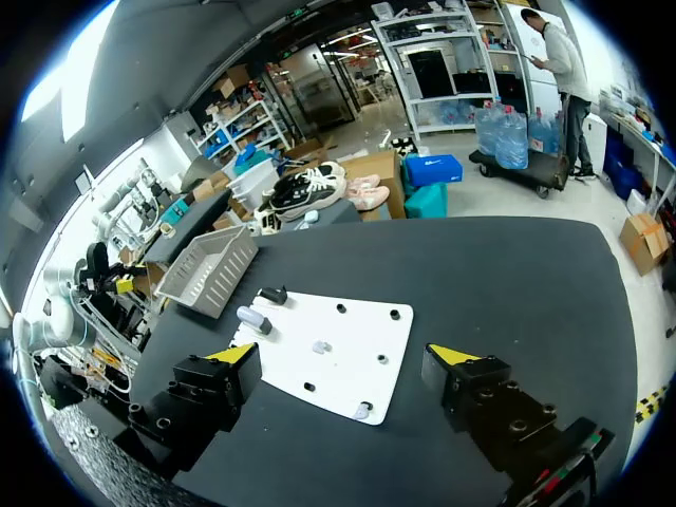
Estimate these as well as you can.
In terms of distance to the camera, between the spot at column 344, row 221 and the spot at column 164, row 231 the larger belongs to the spot at column 164, row 231.
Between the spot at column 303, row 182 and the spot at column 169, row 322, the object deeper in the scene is the spot at column 303, row 182.
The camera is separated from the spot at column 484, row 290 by twenty-six centimetres.
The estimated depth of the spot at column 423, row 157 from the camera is one hundred twenty-three centimetres.
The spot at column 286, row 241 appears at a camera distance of fifty-three centimetres.
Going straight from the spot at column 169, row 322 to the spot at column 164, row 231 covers one hundred twenty-three centimetres.
